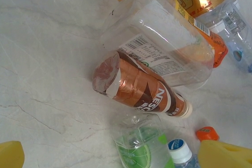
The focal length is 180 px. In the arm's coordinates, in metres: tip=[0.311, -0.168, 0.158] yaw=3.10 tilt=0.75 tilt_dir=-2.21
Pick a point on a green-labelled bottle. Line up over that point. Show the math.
Green-labelled bottle: at (145, 159)
Spot straight below the gripper: (57, 127)
Offset right in the picture ≈ 0.087 m
Offset up in the picture ≈ -0.034 m
Picture right, in the arm's axes = (cos(yaw), sin(yaw)) = (cos(3.10), sin(3.10)) = (-0.999, 0.042)
Picture up, in the arm's axes = (-sin(yaw), cos(yaw)) = (-0.042, -0.999)
Move = offset right * picture right + offset up * picture up = 0.087 * (-0.999, 0.042) + (-0.034) * (-0.042, -0.999) = (-0.085, 0.038) m
Goal = tip + move = (0.311, -0.168) + (-0.085, 0.038) = (0.226, -0.130) m
Length of the move = sqrt((-0.085)^2 + 0.038^2) = 0.093 m
Already lined up (within 0.02 m)? 0.093 >= 0.02, so no
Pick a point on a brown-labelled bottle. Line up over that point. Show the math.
Brown-labelled bottle: at (143, 88)
Spot straight below the gripper: (57, 127)
Offset right in the picture ≈ 0.081 m
Offset up in the picture ≈ 0.046 m
Picture right, in the arm's axes = (cos(yaw), sin(yaw)) = (cos(3.10), sin(3.10)) = (-0.999, 0.042)
Picture up, in the arm's axes = (-sin(yaw), cos(yaw)) = (-0.042, -0.999)
Move = offset right * picture right + offset up * picture up = 0.081 * (-0.999, 0.042) + 0.046 * (-0.042, -0.999) = (-0.083, -0.043) m
Goal = tip + move = (0.311, -0.168) + (-0.083, -0.043) = (0.228, -0.211) m
Length of the move = sqrt((-0.083)^2 + (-0.043)^2) = 0.093 m
Already lined up (within 0.02 m)? 0.093 >= 0.02, so no
